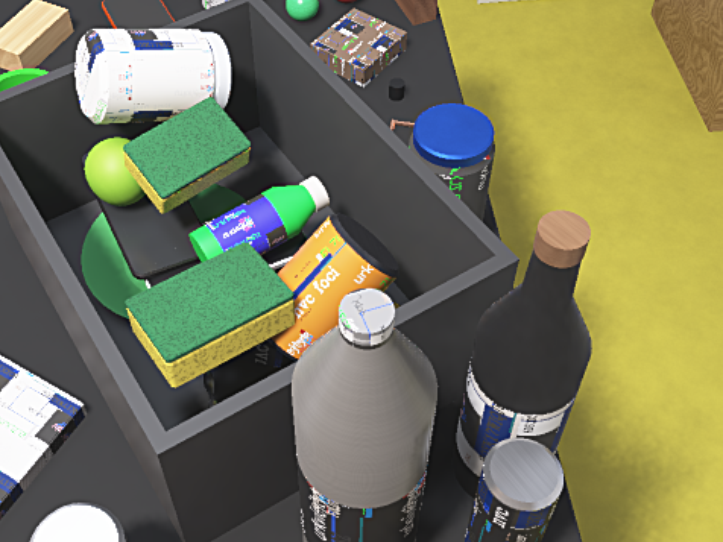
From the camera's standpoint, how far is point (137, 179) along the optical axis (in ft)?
2.677

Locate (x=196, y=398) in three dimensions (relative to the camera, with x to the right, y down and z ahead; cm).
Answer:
(-14.5, 11.2, 83.7)

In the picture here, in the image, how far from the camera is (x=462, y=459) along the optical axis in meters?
0.769

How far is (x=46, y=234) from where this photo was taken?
2.402 feet

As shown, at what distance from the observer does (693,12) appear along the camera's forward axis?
229.8 cm

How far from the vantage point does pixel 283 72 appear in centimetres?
92.0

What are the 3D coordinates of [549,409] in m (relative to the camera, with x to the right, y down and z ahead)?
(0.125, 0.093, 0.664)

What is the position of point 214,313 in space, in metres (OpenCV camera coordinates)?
(-0.112, 0.033, 0.725)

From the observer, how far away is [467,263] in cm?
77.2

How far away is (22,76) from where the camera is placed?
103.4 cm

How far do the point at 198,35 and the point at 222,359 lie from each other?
0.983 ft

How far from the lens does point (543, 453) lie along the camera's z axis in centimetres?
66.9

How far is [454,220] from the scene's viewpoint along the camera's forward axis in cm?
75.7
